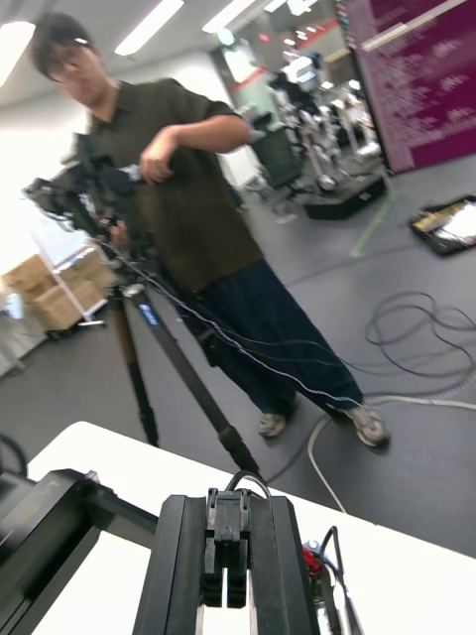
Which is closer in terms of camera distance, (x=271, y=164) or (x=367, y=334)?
(x=367, y=334)

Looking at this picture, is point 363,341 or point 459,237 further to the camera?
point 459,237

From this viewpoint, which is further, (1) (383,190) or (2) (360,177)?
(2) (360,177)

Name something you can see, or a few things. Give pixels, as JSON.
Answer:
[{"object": "small black plug", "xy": [226, 546]}]

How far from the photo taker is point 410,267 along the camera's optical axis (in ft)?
7.766

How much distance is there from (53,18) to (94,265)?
383.8 centimetres

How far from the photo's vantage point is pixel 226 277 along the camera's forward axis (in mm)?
1334

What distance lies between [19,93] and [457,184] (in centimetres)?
486.6

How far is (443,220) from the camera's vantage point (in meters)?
2.469

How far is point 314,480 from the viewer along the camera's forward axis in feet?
4.781

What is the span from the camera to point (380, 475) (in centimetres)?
134.6

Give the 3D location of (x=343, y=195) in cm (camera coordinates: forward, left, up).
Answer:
(356.1, -101.8, 112.4)

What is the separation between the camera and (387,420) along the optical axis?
1.530 meters

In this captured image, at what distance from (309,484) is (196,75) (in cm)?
512.2

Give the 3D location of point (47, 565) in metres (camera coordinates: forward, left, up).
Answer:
(0.237, 0.114, -0.152)

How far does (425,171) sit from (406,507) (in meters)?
3.296

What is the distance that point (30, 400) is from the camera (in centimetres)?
351.9

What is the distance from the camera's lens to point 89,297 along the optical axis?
4583mm
